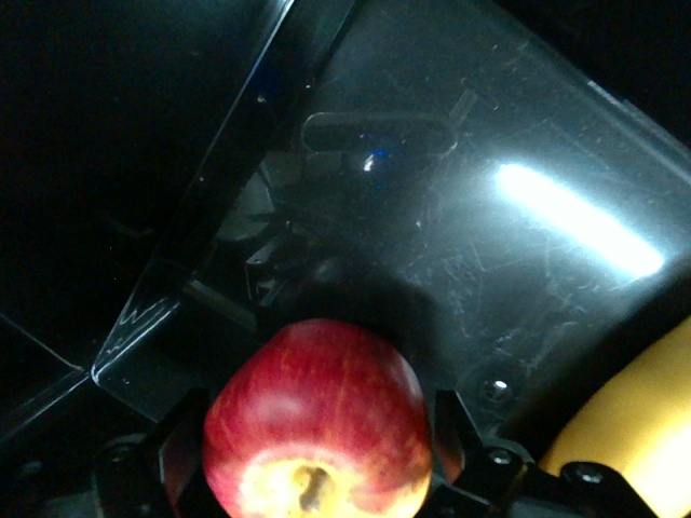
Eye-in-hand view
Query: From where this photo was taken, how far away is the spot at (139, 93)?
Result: 14.5 cm
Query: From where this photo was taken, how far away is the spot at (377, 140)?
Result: 15.0 cm
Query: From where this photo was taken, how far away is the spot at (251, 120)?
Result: 15.2 cm
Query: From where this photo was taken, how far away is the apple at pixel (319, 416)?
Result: 11.5 cm
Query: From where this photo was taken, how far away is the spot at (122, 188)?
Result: 15.8 cm
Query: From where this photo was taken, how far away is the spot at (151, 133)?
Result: 15.2 cm
